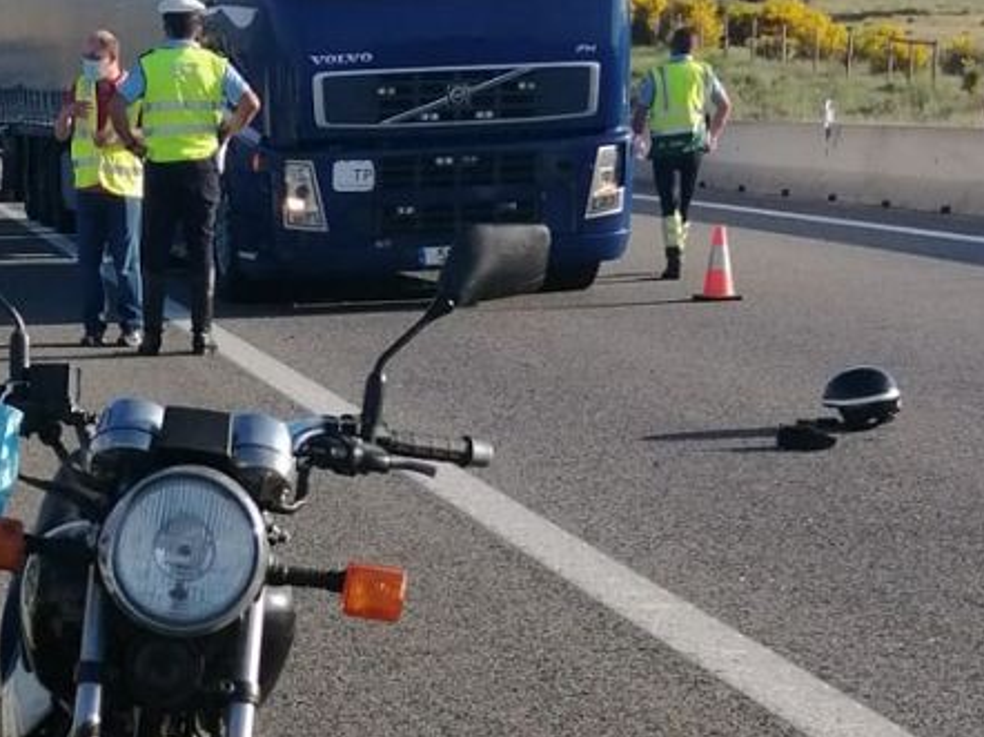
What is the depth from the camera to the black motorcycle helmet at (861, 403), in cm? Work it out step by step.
Opposite edges: (820, 401), (901, 400)
Actual span across the view ≈ 34.4 cm
Apparent span = √((901 - 820)² + (401 - 400)²) = 81 px
Focal length ≈ 2790 px
Distance = focal length · actual span / apparent span = 2790 · 34.4 / 81 = 1184.9 cm
